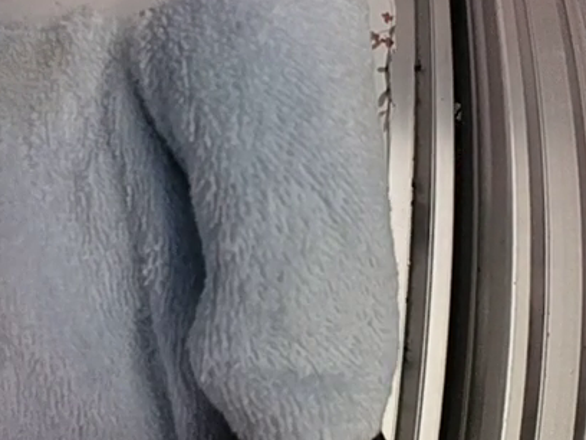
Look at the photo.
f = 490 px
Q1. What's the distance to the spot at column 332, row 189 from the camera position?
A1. Estimated at 3 in.

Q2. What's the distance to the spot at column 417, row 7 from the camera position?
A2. Estimated at 6 in.

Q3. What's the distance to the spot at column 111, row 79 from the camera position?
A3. Estimated at 4 in.

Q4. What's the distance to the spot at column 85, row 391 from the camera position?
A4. Estimated at 3 in.

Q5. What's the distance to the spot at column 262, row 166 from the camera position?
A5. Estimated at 3 in.

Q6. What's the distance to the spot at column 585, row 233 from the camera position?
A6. Estimated at 7 in.

